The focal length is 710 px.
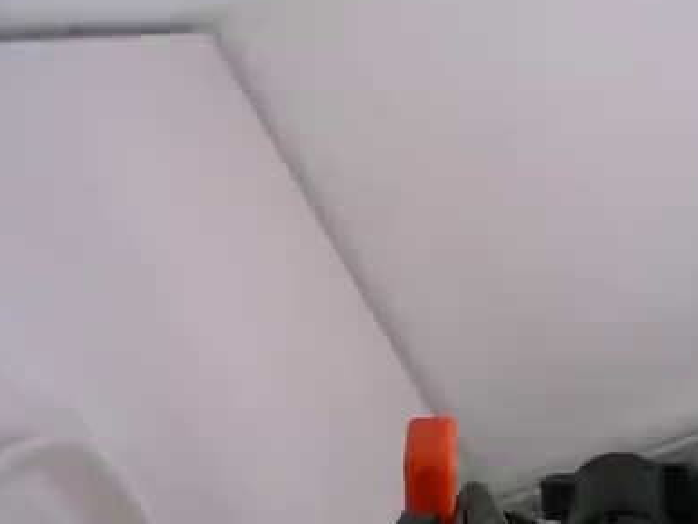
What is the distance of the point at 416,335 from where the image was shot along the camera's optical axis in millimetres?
994

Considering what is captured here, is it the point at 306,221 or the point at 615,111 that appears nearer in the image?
the point at 615,111

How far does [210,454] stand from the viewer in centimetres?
62.2

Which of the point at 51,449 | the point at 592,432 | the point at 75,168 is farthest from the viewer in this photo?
the point at 592,432

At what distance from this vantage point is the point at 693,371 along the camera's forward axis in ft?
2.876

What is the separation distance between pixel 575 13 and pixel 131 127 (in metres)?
0.505

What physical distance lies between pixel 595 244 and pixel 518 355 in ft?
0.621

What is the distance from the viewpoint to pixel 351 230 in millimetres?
981

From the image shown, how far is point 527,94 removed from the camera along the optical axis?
844 millimetres

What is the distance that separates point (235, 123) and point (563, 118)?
0.405 m

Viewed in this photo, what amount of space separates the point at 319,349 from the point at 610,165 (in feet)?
1.371

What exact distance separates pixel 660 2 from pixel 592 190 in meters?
0.230

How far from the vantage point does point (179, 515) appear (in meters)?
0.565

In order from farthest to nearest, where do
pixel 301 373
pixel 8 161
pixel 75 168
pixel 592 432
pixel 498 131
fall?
1. pixel 592 432
2. pixel 498 131
3. pixel 301 373
4. pixel 75 168
5. pixel 8 161

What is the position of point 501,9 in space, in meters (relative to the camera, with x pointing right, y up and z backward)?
(0.181, 0.299, -0.822)

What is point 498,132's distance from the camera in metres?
0.871

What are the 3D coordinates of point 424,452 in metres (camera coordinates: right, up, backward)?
(0.009, -0.023, -0.083)

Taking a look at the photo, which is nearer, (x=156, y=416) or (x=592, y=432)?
(x=156, y=416)

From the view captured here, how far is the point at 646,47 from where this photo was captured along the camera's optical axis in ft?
2.562

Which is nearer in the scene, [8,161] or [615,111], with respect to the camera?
[8,161]

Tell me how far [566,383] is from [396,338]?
246mm

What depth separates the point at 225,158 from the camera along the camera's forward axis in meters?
0.850

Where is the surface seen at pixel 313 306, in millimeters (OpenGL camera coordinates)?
(-41, -54, -877)
